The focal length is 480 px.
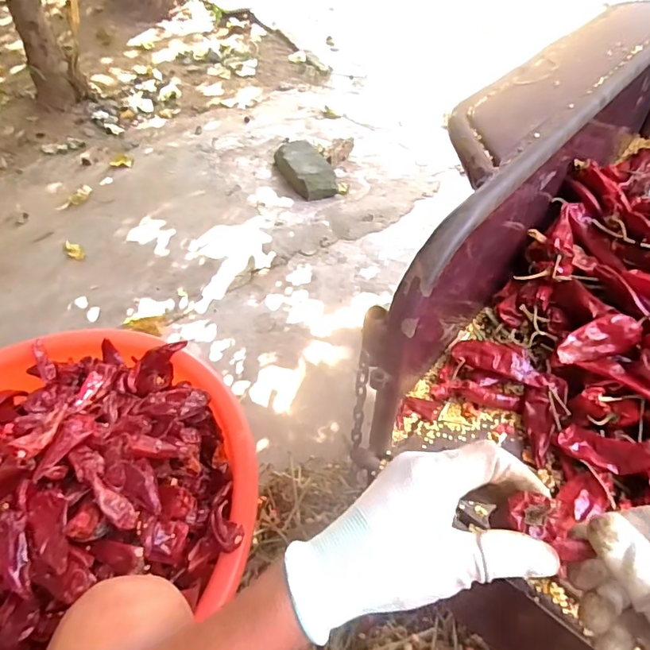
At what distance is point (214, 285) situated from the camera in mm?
1137

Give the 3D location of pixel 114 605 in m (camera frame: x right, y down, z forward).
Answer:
(-0.137, 0.183, 0.315)

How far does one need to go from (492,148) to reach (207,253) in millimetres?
903

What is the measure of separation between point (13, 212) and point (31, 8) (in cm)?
57.2

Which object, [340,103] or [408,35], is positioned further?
[408,35]

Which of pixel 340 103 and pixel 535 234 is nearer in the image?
pixel 535 234

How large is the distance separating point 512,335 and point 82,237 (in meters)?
1.096

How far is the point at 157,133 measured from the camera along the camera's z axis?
153.9cm

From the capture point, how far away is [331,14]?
218.2 centimetres

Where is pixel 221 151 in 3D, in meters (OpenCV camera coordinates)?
(-0.312, -0.523, 1.458)

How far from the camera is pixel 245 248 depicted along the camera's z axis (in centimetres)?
119.5

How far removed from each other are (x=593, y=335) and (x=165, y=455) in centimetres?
48.9

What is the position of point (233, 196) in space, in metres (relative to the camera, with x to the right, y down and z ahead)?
(-0.249, -0.347, 1.311)

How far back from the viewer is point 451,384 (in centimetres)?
48.1

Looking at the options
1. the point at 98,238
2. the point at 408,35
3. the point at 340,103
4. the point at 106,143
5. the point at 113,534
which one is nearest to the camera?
the point at 113,534

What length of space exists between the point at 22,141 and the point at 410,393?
5.111ft

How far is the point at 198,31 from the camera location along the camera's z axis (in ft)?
6.743

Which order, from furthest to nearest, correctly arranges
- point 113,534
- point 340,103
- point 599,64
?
point 340,103 > point 113,534 > point 599,64

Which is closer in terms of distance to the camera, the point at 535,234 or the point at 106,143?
the point at 535,234

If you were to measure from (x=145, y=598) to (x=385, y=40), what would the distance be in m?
2.247

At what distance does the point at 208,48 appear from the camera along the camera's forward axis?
1.903 meters

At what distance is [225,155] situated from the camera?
4.746 feet

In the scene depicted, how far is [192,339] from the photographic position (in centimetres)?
104.8
